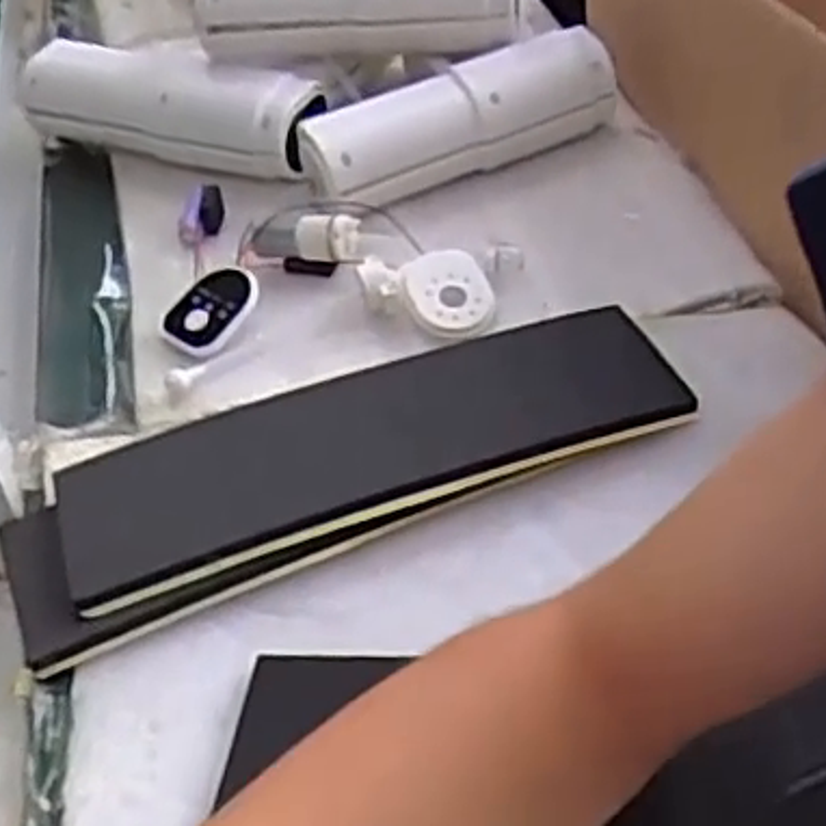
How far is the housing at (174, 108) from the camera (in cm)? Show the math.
Endpoints: (25, 64), (297, 125)
Real size ≈ 19.4 cm
Size in pixels = sqrt((297 - 25)^2 + (125 - 64)^2) = 279 px
Focal length ≈ 1210 px
Distance = focal length * real size / size in pixels = 1210 * 19.4 / 279 = 84.1 cm
